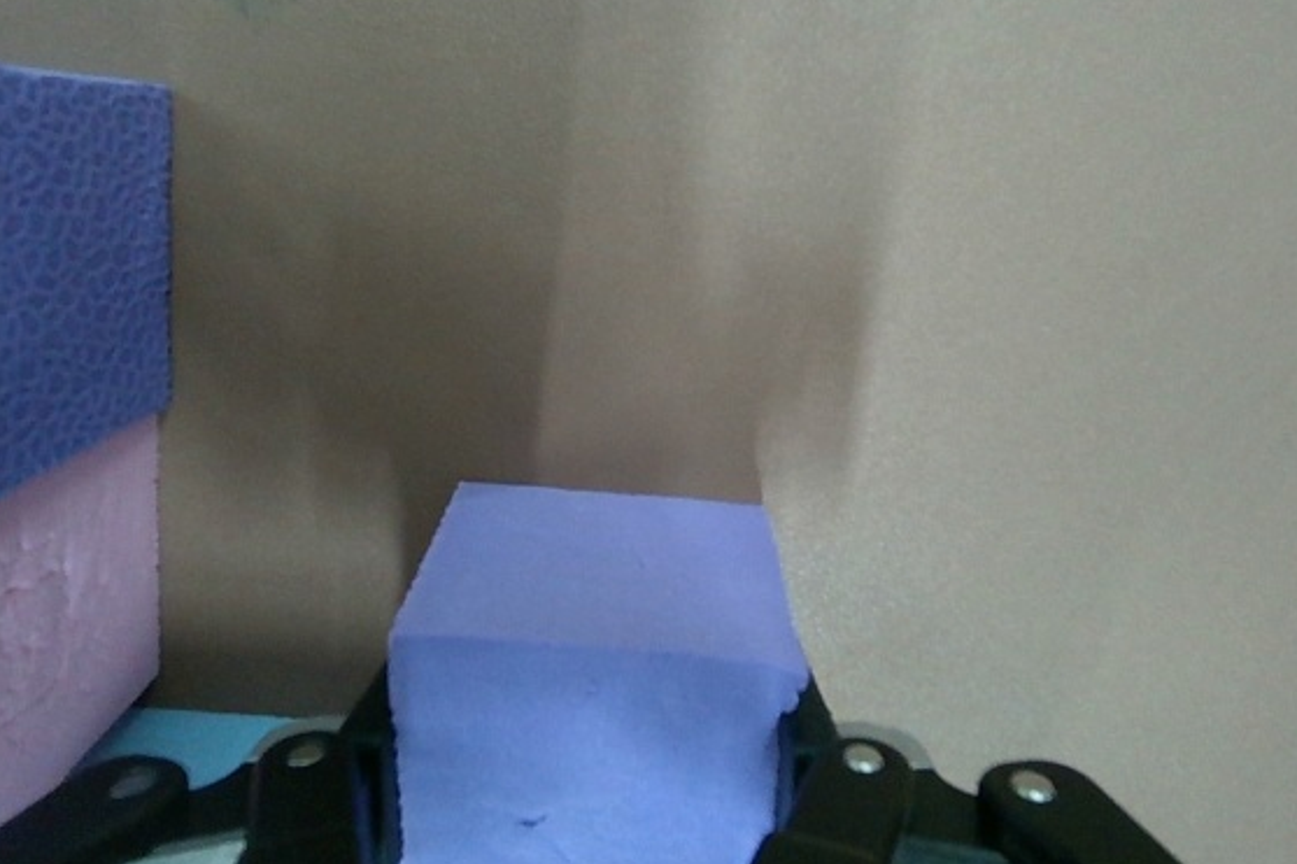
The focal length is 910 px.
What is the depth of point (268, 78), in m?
0.158
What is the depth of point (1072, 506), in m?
0.178
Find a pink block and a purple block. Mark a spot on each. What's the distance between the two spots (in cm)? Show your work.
Pink block: at (31, 599), depth ≈ 14.1 cm
Purple block: at (36, 171), depth ≈ 12.6 cm
Difference across the image ≈ 6.5 cm
Depth difference = 14.1 − 12.6 = 1.5 cm
Straight-line distance = √(difference across the image² + depth difference²) = √(6.5² + 1.5²) = 6.7 cm
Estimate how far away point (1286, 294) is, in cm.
16.8
